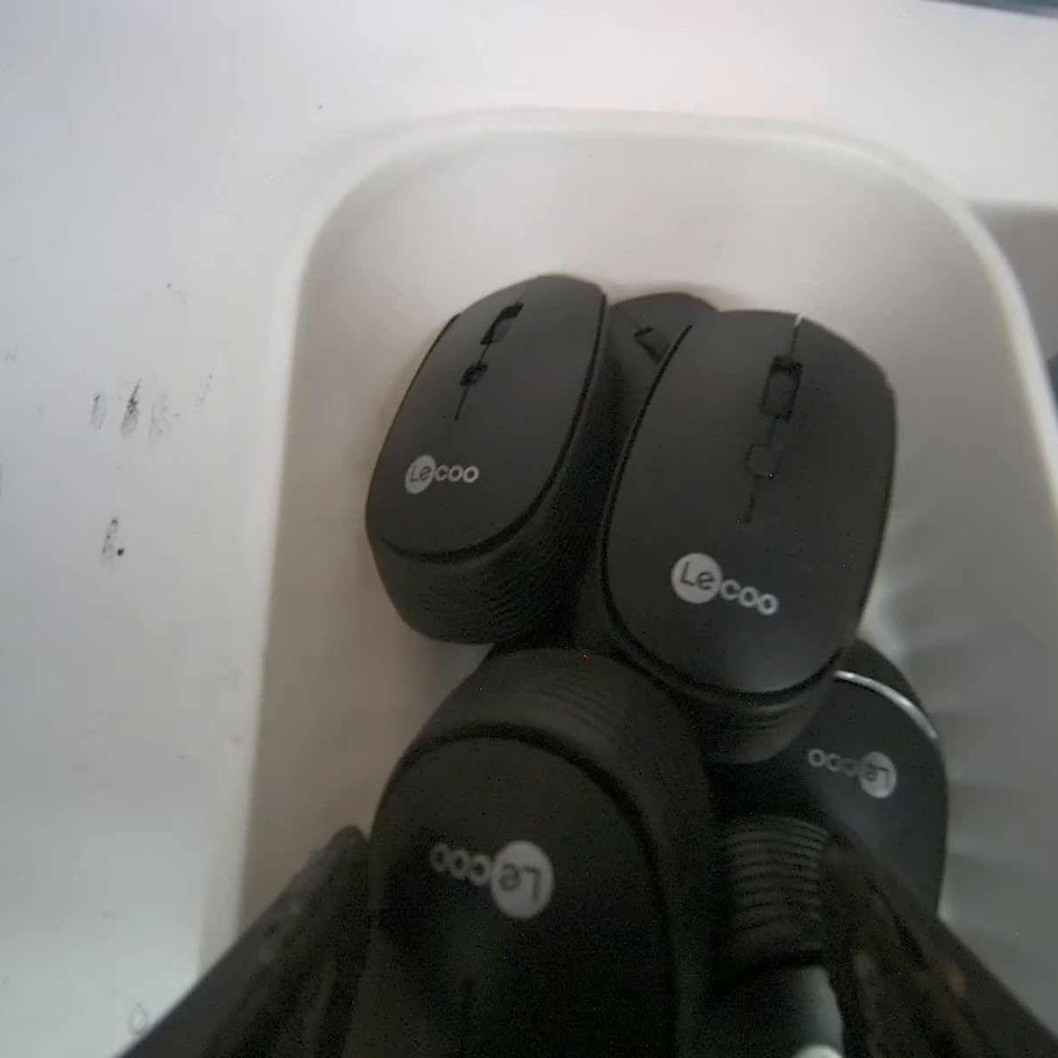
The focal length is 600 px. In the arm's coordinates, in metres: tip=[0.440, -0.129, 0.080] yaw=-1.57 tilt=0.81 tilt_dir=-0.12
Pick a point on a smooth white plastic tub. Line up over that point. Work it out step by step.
Smooth white plastic tub: at (575, 218)
Spot straight below the gripper: (591, 853)
Error right in the picture ≈ -0.001 m
Error up in the picture ≈ 0.139 m
Picture right, in the arm's axes = (cos(yaw), sin(yaw)) = (cos(-1.57), sin(-1.57)) = (0.001, -1.000)
Picture up, in the arm's axes = (-sin(yaw), cos(yaw)) = (1.000, 0.001)
Move = error right · picture right + error up · picture up = -0.001 · (0.001, -1.000) + 0.139 · (1.000, 0.001) = (0.139, 0.001) m
Goal = tip + move = (0.440, -0.129) + (0.139, 0.001) = (0.579, -0.128) m
Distance to move = √(0.139² + 0.001²) = 0.139 m
Lined up before moving (within 0.02 m)? 0.139 ≥ 0.02, so no
